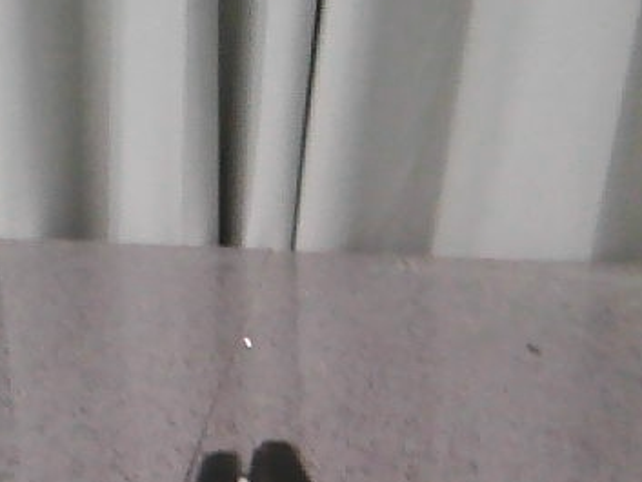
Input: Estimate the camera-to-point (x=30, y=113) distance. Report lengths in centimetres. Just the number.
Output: 68.8
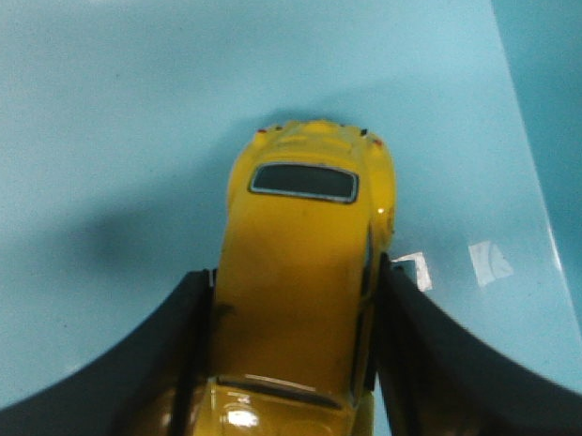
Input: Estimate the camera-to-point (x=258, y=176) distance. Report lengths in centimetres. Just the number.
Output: 11.6
